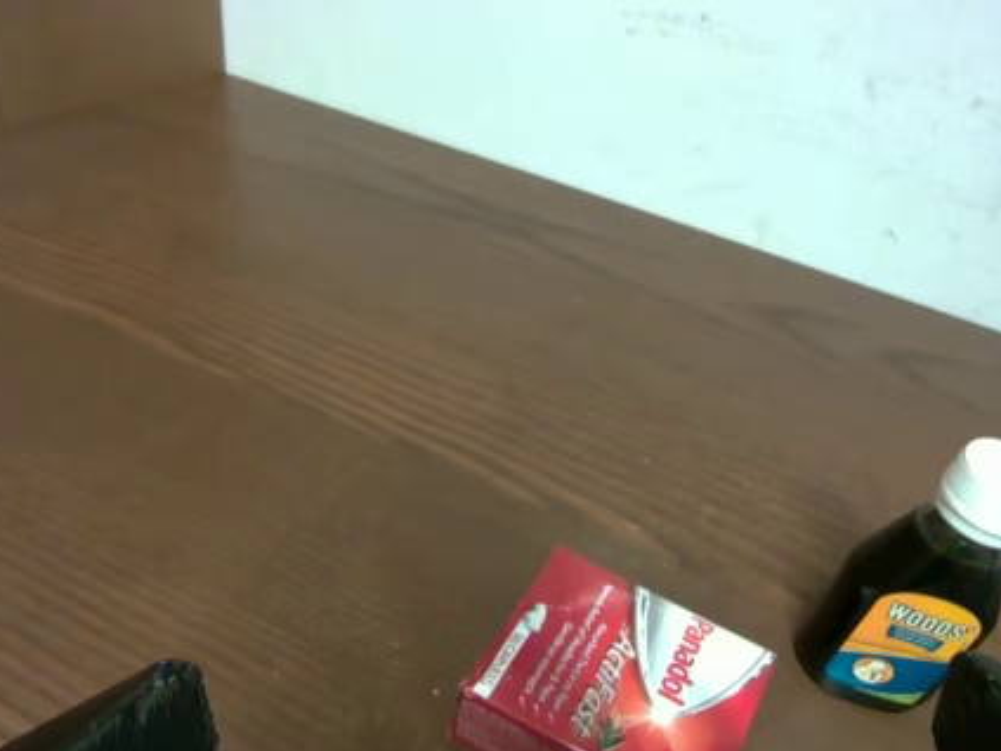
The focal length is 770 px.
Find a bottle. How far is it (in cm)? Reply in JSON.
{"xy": [910, 610], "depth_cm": 25.9}
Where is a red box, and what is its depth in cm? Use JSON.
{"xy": [610, 693], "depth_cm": 24.1}
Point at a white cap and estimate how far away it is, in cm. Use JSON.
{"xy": [999, 492], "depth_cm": 23.1}
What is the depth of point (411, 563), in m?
0.307
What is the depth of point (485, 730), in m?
0.241
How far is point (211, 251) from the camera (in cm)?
45.7
